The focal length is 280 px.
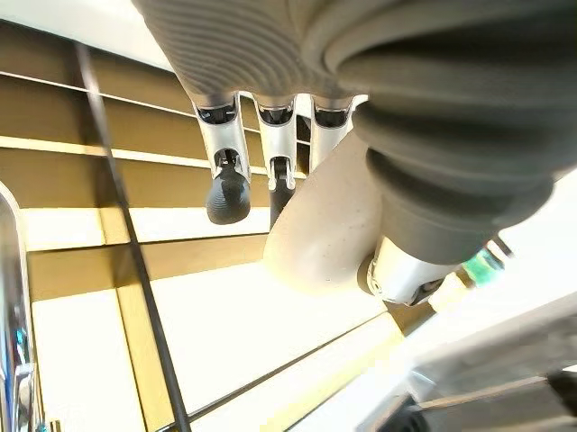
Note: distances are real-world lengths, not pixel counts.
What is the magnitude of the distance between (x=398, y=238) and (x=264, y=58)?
0.205ft

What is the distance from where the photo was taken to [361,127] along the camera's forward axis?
0.207ft

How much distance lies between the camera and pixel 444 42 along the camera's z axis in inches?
1.75

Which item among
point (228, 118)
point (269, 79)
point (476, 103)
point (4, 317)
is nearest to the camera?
point (476, 103)

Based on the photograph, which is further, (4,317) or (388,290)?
(4,317)

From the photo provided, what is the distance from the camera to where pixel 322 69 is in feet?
0.212

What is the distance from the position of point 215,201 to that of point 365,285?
0.079 m

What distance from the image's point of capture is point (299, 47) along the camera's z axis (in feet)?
0.210

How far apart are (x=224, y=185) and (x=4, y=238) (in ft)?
0.660

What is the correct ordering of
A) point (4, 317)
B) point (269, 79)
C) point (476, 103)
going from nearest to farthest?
point (476, 103) < point (269, 79) < point (4, 317)

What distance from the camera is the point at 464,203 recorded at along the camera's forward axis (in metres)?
0.062

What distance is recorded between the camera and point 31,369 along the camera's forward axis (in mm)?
184

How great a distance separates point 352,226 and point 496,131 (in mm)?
55

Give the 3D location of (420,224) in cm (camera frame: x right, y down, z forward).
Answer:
(3.4, -0.2, 7.6)

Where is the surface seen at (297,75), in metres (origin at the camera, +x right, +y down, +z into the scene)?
(0.001, -0.043, 0.077)

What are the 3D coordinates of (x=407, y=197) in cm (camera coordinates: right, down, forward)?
(2.6, -0.8, 6.6)

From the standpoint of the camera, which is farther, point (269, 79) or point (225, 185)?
point (225, 185)

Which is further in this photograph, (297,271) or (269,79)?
(297,271)

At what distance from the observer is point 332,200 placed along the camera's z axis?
99 mm

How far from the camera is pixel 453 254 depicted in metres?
0.080

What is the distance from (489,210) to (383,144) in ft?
0.088

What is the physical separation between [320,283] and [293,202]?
0.036 meters

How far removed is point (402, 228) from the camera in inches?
3.28
